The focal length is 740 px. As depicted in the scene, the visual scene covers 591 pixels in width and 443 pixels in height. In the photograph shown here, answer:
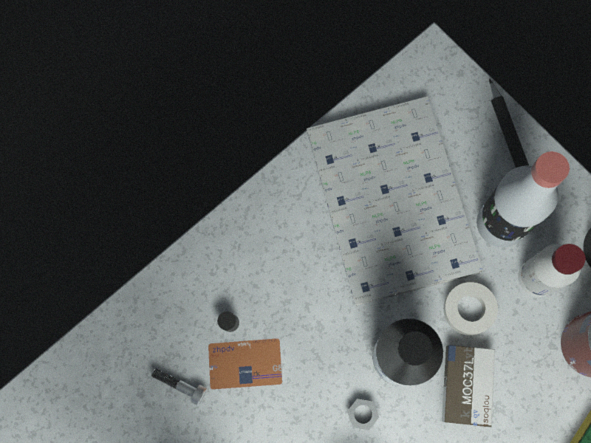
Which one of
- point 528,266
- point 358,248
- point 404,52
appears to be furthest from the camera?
point 404,52

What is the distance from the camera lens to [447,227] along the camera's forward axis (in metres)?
0.885

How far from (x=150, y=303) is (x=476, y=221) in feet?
1.342

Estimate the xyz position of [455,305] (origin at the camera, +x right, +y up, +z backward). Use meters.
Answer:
(0.185, -0.097, -0.861)

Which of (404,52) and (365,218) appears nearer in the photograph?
(365,218)

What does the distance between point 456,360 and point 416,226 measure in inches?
6.45

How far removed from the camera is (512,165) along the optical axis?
912mm

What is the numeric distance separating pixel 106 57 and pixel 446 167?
40.85 inches

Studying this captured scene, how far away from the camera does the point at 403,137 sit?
913mm

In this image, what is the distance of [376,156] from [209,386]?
34.2 centimetres

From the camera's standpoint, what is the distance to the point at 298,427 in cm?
86.1

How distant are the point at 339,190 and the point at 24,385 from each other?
448 millimetres

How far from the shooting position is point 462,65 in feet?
3.102

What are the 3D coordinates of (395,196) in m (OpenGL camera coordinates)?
(0.121, 0.031, -0.898)

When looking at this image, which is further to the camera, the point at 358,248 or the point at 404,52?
the point at 404,52

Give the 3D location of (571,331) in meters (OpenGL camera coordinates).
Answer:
(0.306, -0.122, -0.823)

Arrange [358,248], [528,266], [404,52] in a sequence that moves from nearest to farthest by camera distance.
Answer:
1. [528,266]
2. [358,248]
3. [404,52]

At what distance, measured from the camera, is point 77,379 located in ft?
2.925

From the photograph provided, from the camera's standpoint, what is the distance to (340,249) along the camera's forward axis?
889 mm

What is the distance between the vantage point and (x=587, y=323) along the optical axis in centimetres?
77.3

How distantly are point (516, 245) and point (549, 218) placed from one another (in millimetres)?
52

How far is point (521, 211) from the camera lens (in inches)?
29.35

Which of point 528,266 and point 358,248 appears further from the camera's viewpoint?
point 358,248
